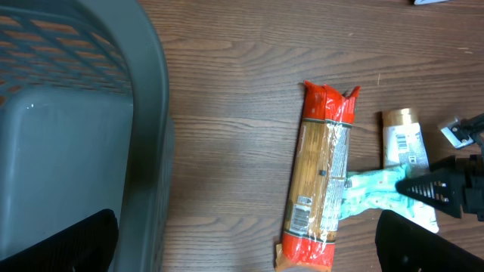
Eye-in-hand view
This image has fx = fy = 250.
How far forward is the grey basket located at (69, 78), measured from the fingertips along where the gripper points (millimeters)? Roughly is fine. Format: JSON
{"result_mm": 231}
Determine, in the wrist camera frame, whether the TCP must shift up or down to point straight at the long orange-ended pasta pack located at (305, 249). Format: JSON
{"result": "down"}
would 87 mm of forward travel leave the gripper short of the long orange-ended pasta pack
Format: JSON
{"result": true}
what's the in-plane offset to the grey basket from the tool tip's line
Measure in millimeters. Roughly is fine. Format: JSON Positive means right and up.
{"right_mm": -214, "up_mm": 4}
How far do I shift left or right to line up with the teal packet (millimeters)? Roughly is fine. Format: JSON Use signs: + is right.
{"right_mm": 204}
How far to the left or right of where the gripper is pointing is the long orange-ended pasta pack (millimeters)? Roughly is fine. Format: JSON Use signs: + is right.
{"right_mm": 97}
